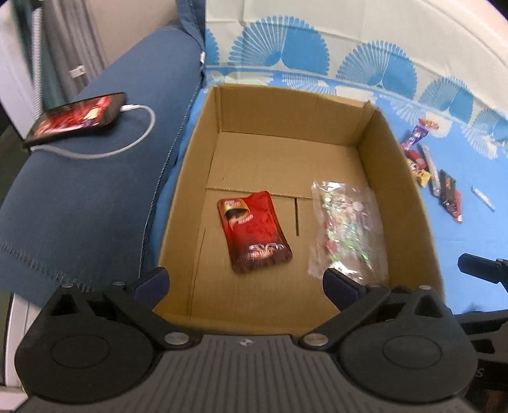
estimated depth of the phone (cm) = 23.2
estimated depth of the red pouch (cm) = 30.9
estimated depth of the cardboard box (cm) = 25.5
the red pouch_width (cm) = 7.5
Distance (the cardboard box at x=410, y=191, the phone at x=76, y=119) (cm) = 44.9
